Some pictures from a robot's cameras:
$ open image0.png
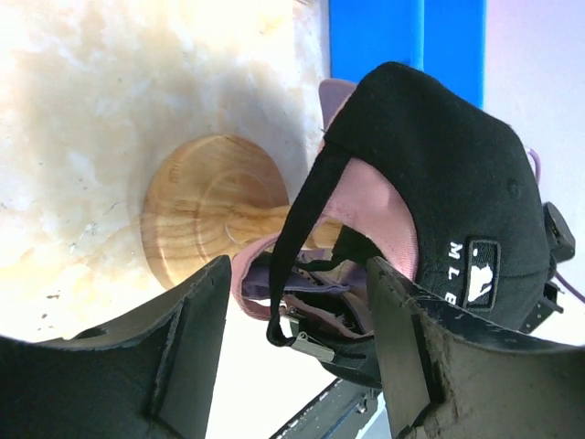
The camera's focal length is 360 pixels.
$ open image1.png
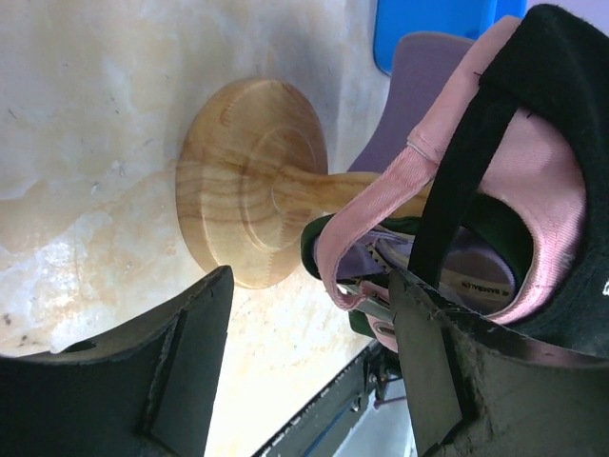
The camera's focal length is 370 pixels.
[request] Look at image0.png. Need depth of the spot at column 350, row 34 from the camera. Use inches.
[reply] Approx. 16.5 inches
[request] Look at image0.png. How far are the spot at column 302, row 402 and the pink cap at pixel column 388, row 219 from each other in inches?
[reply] Approx. 14.6 inches
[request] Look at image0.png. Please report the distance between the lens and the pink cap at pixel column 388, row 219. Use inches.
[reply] Approx. 6.1 inches
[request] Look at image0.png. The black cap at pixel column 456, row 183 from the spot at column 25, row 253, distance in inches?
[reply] Approx. 9.5 inches
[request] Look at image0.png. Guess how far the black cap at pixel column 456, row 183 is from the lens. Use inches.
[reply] Approx. 6.1 inches
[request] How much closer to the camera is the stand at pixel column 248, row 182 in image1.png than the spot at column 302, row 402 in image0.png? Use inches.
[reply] 8.2 inches
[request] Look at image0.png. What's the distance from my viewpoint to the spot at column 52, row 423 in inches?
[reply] Approx. 1.9 inches
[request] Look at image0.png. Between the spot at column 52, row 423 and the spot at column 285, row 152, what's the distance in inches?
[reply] Approx. 14.2 inches
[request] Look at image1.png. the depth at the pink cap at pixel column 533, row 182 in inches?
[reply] Approx. 5.3 inches
